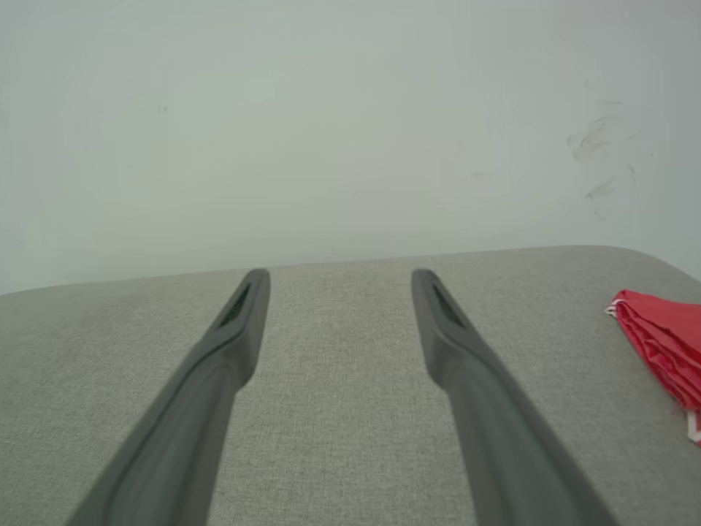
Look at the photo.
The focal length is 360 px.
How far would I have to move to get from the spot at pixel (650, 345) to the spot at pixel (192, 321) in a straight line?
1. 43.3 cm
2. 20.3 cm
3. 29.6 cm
1.

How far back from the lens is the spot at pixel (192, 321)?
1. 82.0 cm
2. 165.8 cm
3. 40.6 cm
3.

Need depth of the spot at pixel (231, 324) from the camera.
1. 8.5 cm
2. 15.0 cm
1.

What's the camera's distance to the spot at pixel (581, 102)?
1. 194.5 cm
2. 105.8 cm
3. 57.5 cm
3.

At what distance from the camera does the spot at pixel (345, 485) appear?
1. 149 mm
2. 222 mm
2.

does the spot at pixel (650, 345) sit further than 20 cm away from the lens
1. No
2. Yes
2.

